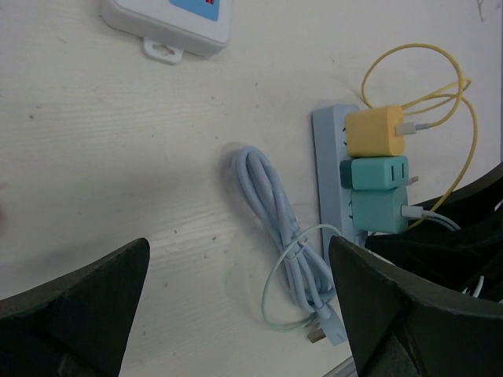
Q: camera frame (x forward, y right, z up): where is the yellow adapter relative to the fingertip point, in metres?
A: (0.125, 0.111, 0.080)
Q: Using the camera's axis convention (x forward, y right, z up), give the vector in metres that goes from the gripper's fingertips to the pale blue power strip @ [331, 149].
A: (0.142, 0.079, 0.064)
